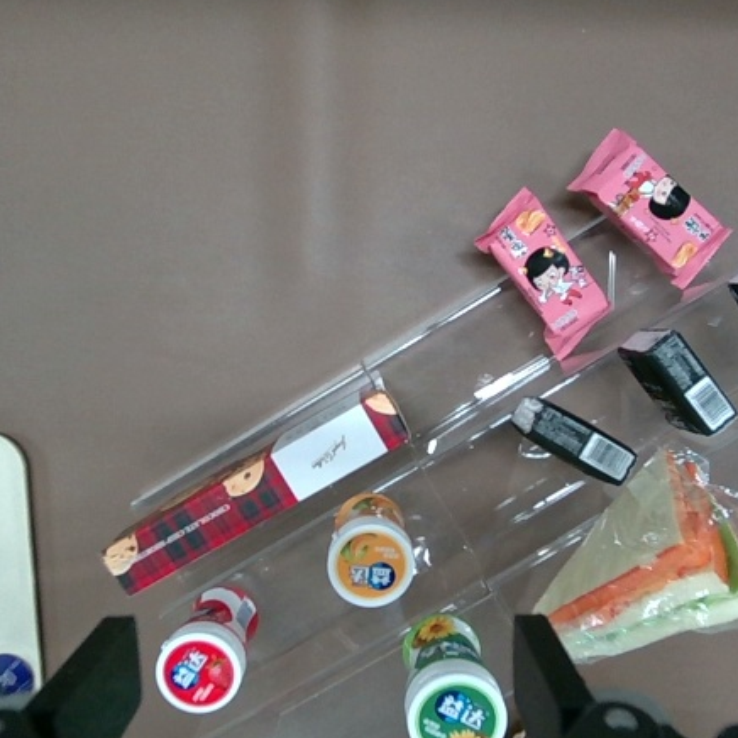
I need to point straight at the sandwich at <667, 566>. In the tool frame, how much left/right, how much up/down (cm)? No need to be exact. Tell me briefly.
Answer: Go 16 centimetres to the right and 6 centimetres down.
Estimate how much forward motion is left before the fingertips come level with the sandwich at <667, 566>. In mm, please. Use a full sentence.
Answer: The approach depth from the fingertips to the sandwich at <667, 566> is about 178 millimetres.
